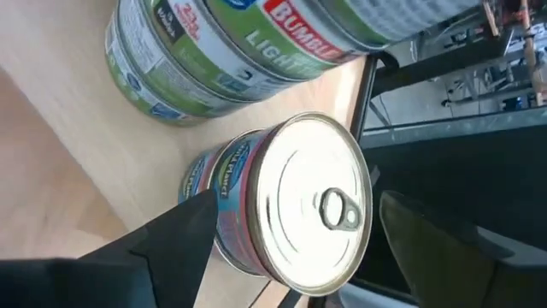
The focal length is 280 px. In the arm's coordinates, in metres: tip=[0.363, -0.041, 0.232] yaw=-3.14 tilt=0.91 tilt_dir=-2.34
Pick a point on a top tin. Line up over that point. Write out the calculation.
Top tin: pixel (298, 205)
Spot straight below the gripper: (282, 204)
Offset right in the picture ≈ 0.009 m
Offset up in the picture ≈ 0.000 m
Picture right, in the arm's axes = (cos(yaw), sin(yaw)) = (cos(-3.14), sin(-3.14)) = (-1.000, -0.002)
Picture up, in the arm's axes = (-sin(yaw), cos(yaw)) = (0.002, -1.000)
Move = offset right × picture right + offset up × picture up = 0.009 × (-1.000, -0.002) + 0.000 × (0.002, -1.000) = (-0.009, 0.000) m
Target = tip + move = (0.363, -0.041) + (-0.009, 0.000) = (0.354, -0.041) m
Distance to move = √((-0.009)² + 0.000²) = 0.009 m
Lined up already (within 0.02 m)? 0.009 < 0.02, so yes
